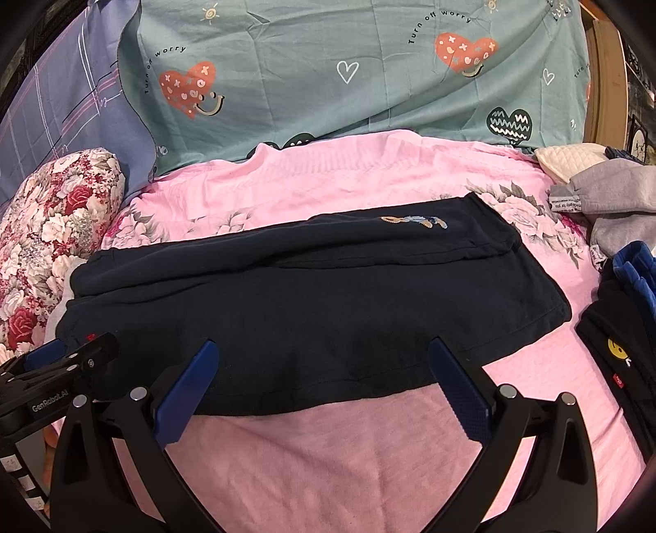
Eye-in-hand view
Comparing how far pixel (408, 146) and pixel (515, 237) are from the camera, the farther is pixel (408, 146).
Comparing how far pixel (169, 428) and pixel (250, 454) are from the camera, the farther is pixel (250, 454).
Comparing how far pixel (182, 92) and pixel (480, 339) are from the camera, the farther is pixel (182, 92).
The distance from the camera to pixel (265, 123) is 0.464 meters.
distance from pixel (169, 428) to pixel (250, 454) is roughly 0.115 meters
The direct distance between pixel (182, 92) and pixel (480, 339) works out to 0.659 meters.
A straight line from pixel (515, 237) to pixel (265, 123) would be 0.500 meters long.
